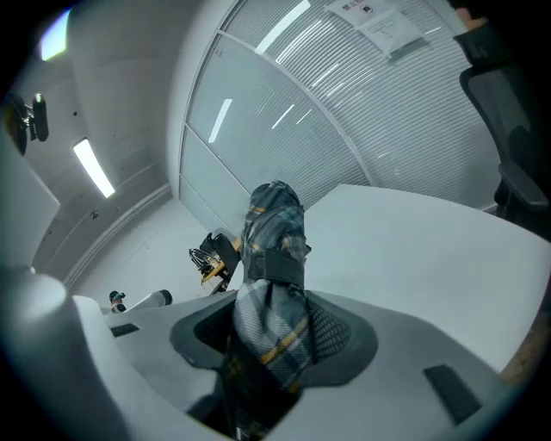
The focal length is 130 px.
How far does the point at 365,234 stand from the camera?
36.1 cm

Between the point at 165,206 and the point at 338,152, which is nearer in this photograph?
the point at 338,152

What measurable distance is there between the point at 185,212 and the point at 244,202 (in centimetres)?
204.2

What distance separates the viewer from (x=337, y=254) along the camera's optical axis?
38.5cm

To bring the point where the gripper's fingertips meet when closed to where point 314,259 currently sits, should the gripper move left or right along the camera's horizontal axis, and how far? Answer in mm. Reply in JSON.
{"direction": "right", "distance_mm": 146}

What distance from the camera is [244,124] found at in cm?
92.9

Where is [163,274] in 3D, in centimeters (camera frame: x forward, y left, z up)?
(212.2, 237.0, -110.1)

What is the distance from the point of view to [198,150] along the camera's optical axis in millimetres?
1358

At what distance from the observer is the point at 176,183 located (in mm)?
2116

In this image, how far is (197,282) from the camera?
2500 millimetres

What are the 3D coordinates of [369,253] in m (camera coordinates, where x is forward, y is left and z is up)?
(0.300, -0.252, -0.085)

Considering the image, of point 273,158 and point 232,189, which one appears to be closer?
point 273,158

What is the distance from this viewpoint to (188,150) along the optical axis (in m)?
1.433

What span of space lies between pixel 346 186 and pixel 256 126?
2.688 feet

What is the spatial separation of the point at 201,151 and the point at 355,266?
1824mm

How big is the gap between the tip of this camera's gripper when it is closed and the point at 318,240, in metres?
0.449

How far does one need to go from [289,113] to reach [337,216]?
0.768 meters

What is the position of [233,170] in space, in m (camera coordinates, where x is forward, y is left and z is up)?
(1.314, 0.454, 0.561)

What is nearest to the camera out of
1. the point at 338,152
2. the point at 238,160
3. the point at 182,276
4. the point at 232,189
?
the point at 338,152

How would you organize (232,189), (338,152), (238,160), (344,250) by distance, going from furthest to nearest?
(232,189) → (238,160) → (338,152) → (344,250)

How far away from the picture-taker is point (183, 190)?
2215mm

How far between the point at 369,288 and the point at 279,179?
1061 mm

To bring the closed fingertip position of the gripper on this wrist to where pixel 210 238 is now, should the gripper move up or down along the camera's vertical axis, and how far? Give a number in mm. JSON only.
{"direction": "down", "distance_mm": 95}

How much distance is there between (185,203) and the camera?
2.573 metres

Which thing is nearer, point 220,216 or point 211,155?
point 211,155

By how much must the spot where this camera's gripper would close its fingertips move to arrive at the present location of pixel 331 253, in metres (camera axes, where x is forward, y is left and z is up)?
(0.305, -0.193, -0.053)

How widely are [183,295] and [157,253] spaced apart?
1063 millimetres
